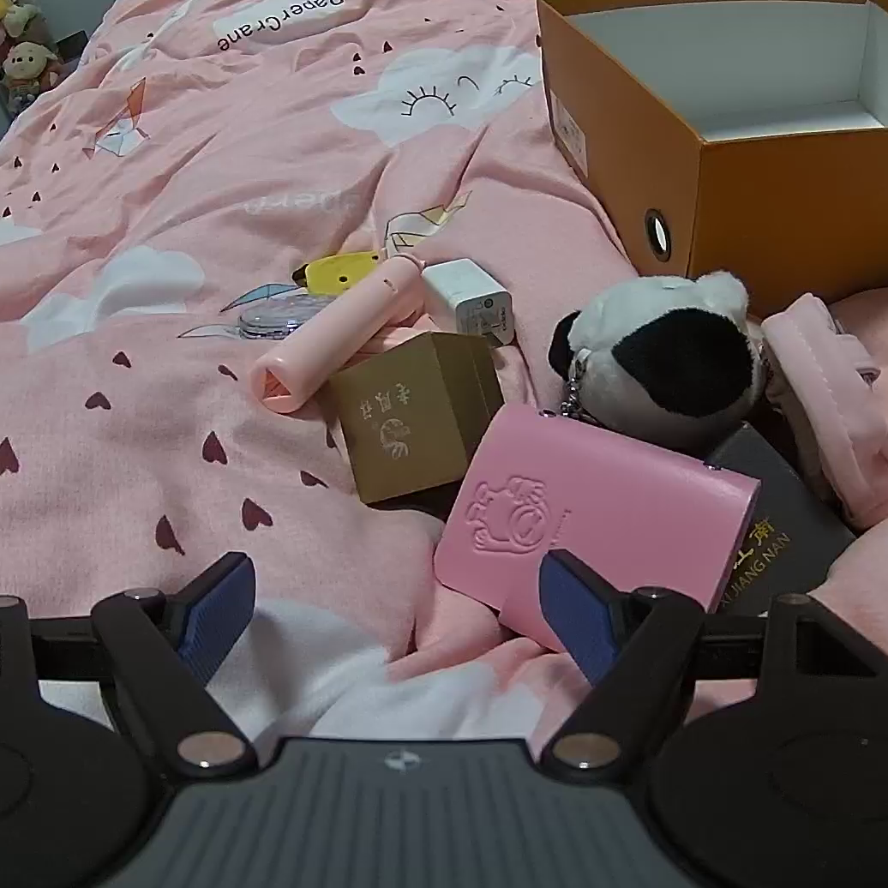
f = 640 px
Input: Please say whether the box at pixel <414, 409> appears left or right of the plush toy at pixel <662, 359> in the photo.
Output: left
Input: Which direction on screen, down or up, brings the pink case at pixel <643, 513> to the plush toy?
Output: up
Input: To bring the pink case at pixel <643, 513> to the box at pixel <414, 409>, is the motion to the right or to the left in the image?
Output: left
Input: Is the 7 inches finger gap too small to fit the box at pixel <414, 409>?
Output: nope
